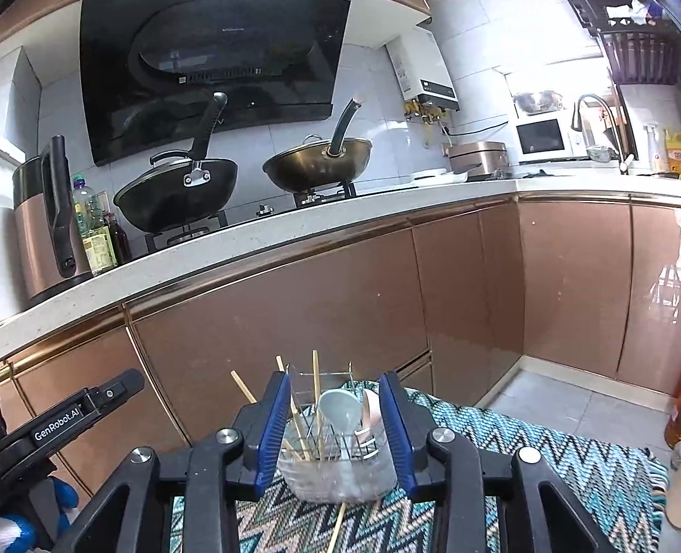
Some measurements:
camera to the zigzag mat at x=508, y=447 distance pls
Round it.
30 cm
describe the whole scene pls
It's a kitchen with glossy brown cabinets under a pale countertop that holds two pans on a stove, a kettle, bottles and a microwave, with a black range hood above the stove. On the floor, a zigzag-patterned mat has a clear holder with utensils and wooden sticks on it. Black gripper fingers with blue pads reach in from the bottom of the view.
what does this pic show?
A robot-style gripper with blue-padded fingers is in front of a utensil holder on a patterned mat in a kitchen.
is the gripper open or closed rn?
The gripper is open, with a wide gap between its two blue-padded fingers.
